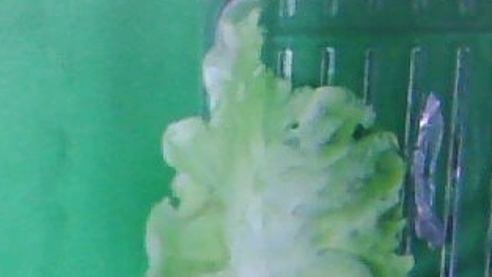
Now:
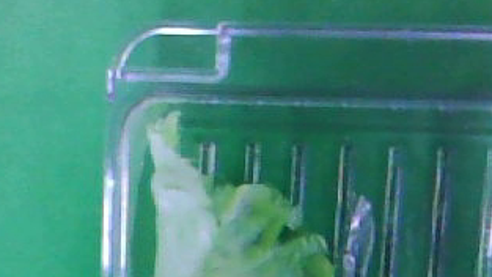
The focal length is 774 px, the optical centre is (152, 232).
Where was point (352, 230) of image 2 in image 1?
[422, 127]
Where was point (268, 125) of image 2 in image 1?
[342, 31]
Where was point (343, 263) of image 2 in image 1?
[413, 159]
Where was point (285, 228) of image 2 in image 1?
[359, 127]
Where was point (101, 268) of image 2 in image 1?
hidden
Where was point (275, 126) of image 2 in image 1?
[349, 32]
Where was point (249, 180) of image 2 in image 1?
[324, 82]
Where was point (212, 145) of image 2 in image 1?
[289, 52]
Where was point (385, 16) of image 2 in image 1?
out of view
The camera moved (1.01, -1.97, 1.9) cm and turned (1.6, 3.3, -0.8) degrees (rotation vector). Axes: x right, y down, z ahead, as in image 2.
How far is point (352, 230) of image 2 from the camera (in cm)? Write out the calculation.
Match in image 1: (422, 127)
Lens distortion: small
Without the rotation = (422, 127) rotated by (-1.6, -3.3, 0.8) degrees = (373, 154)
Shift in y = 154 - 230 = -76 px
Pixels from centre = 154 - 232 = -78 px
Depth = (focal length × move down - pixels from centre × move ahead) / shift = (774 × (-1.97) - (-78) × 1.9) / (-76) = (-1524.78 - (-148.2)) / (-76) = -1376.58 / (-76) = 18.1 cm
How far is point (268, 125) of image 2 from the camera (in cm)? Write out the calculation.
Match in image 1: (342, 31)
Lens distortion: small
Without the rotation = (342, 31) rotated by (-1.6, -3.3, 0.8) degrees = (297, 59)
Shift in y = 59 - 125 = -66 px
Pixels from centre = 59 - 232 = -173 px
Depth = (focal length × move down - pixels from centre × move ahead) / shift = (774 × (-1.97) - (-173) × 1.9) / (-66) = (-1524.78 - (-328.7)) / (-66) = -1196.08 / (-66) = 18.1 cm
